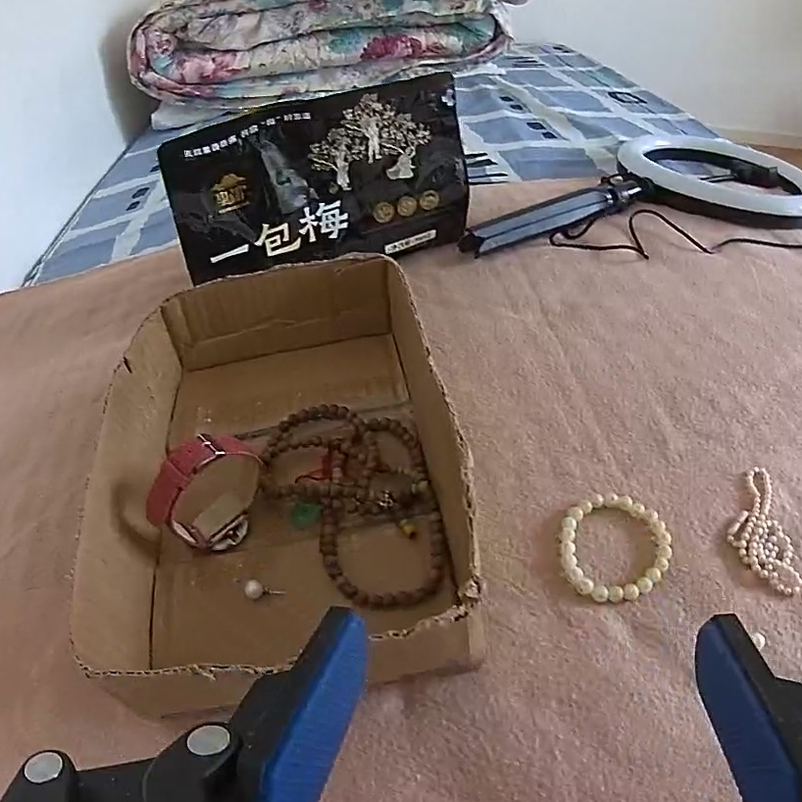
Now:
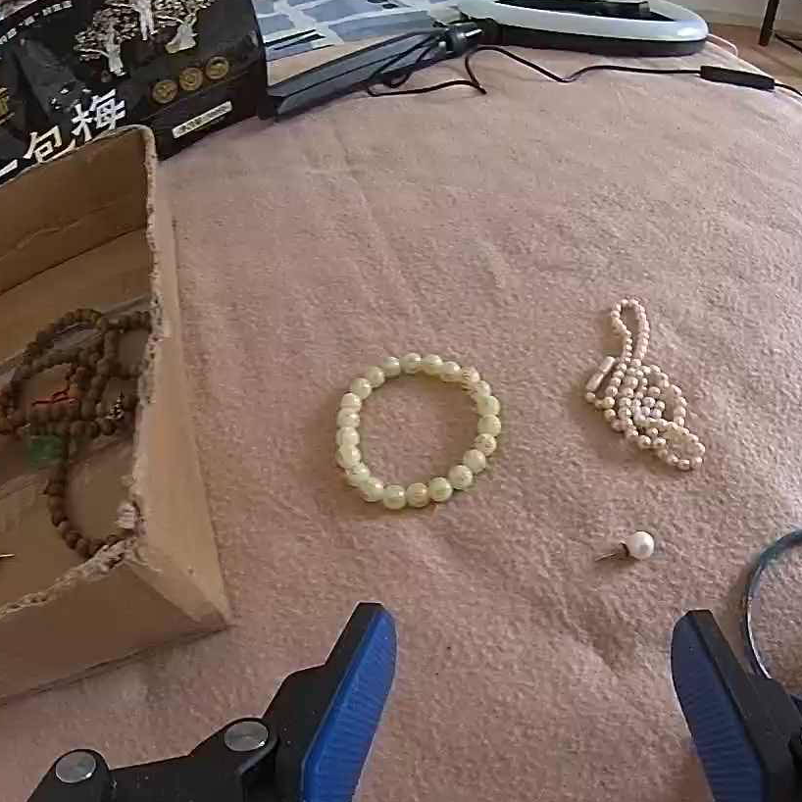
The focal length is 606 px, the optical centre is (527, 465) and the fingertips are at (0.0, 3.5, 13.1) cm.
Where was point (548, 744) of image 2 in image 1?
[688, 760]
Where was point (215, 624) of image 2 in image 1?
[473, 665]
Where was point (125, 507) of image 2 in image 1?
[475, 586]
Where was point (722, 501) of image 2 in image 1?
out of view
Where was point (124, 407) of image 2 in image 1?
[394, 498]
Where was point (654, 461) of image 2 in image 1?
[768, 587]
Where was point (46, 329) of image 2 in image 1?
[298, 413]
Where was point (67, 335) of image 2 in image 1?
[315, 421]
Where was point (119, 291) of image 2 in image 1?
[362, 393]
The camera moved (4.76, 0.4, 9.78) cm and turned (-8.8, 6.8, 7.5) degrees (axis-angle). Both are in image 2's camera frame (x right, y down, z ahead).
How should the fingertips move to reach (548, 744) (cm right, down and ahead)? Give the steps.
Match in image 1: (688, 760)
Lens distortion: too large to triangulate
Depth ≈ 15.3 cm
Right of the camera ≈ 0.6 cm
Down from the camera ≈ 7.6 cm
Offset = (right, down, depth) - fingertips = (0.6, 7.6, 15.3) - (0.0, 3.5, 13.1) = (0.6, 4.1, 2.2) cm
Would closing now pinch that exact spot? no
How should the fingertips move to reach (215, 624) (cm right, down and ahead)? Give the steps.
Match in image 1: (473, 665)
Lens distortion: too large to triangulate
Depth ≈ 15.5 cm
Right of the camera ≈ -9.1 cm
Down from the camera ≈ 4.6 cm
Offset = (right, down, depth) - fingertips = (-9.1, 4.6, 15.5) - (0.0, 3.5, 13.1) = (-9.1, 1.1, 2.4) cm
Would closing now pinch that exact spot? no
